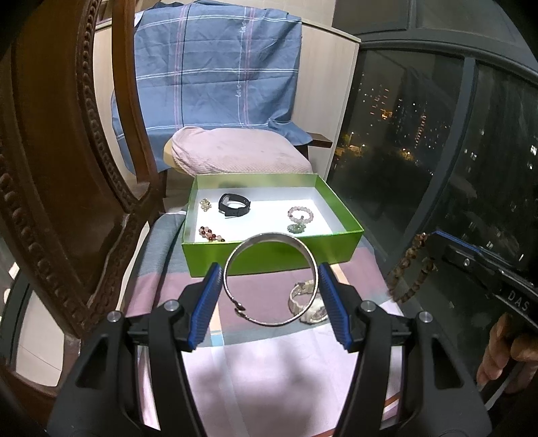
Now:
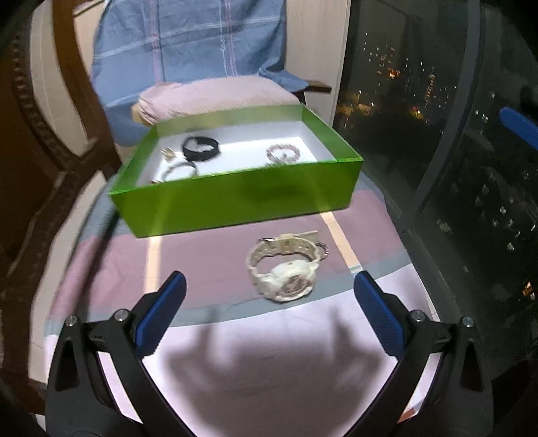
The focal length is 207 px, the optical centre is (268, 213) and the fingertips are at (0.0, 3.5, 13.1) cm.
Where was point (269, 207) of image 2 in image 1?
[295, 260]
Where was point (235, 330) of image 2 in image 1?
[281, 342]
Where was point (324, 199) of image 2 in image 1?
[333, 255]
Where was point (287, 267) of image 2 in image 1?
[319, 301]
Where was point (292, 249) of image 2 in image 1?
[315, 290]
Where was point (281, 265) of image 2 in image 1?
[315, 300]
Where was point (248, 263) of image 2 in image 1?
[291, 299]
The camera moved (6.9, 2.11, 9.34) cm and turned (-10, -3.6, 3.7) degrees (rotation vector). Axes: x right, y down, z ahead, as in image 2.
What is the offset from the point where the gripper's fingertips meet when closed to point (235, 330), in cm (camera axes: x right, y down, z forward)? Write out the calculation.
Same point in image 1: (281, 342)
Lens distortion: too large to triangulate
Depth by eye ≈ 15.3 cm
Right of the camera ≈ -2.8 cm
Down from the camera ≈ 9.8 cm
From the fingertips = (right, down, depth) − fingertips = (-2.8, 9.8, 15.3) − (0.0, 3.5, 13.1) = (-2.8, 6.3, 2.2) cm
Is that point where the fingertips would close? no
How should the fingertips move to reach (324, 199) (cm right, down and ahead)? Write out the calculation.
Same point in image 1: (333, 255)
Lens distortion: too large to triangulate
Depth by eye ≈ 23.1 cm
Right of the camera ≈ 6.5 cm
Down from the camera ≈ -1.7 cm
From the fingertips = (right, down, depth) − fingertips = (6.5, -1.7, 23.1) − (0.0, 3.5, 13.1) = (6.5, -5.2, 10.0) cm
Is that point where the fingertips would close? no
